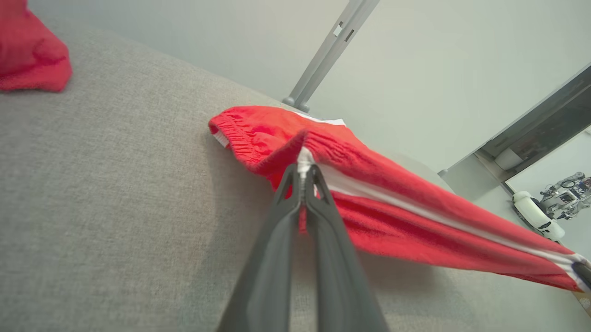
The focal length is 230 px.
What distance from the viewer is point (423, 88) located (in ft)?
2.483

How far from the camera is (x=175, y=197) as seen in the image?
16.5cm

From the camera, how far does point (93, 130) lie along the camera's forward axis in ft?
0.534

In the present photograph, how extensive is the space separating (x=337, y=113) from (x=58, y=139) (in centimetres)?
71.8

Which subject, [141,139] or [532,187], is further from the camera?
[532,187]

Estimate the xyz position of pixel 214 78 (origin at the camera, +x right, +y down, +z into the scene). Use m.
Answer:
(-0.113, -0.117, 0.317)

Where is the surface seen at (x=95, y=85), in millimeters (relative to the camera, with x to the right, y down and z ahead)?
(-173, -65, 189)

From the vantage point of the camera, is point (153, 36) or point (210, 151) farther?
point (153, 36)

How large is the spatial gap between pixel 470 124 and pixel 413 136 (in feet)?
0.854

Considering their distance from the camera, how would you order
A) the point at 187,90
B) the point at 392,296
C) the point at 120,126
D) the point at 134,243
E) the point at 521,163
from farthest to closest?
the point at 521,163
the point at 187,90
the point at 392,296
the point at 120,126
the point at 134,243

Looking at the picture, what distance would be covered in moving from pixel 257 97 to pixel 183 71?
105 mm

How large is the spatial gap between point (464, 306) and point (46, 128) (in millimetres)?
460

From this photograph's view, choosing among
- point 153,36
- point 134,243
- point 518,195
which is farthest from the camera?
point 518,195

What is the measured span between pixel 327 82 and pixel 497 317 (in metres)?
0.629

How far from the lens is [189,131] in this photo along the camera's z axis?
0.697 ft

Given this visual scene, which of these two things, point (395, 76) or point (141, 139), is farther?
point (395, 76)

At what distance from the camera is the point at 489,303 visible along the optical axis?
315mm

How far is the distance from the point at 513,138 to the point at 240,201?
17.095 ft

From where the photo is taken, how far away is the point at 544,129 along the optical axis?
330.7cm

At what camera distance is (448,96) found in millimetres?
801

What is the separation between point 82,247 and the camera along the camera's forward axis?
120mm

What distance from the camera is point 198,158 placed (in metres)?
0.198

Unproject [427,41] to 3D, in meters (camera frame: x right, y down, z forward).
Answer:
(0.387, -0.345, 0.635)
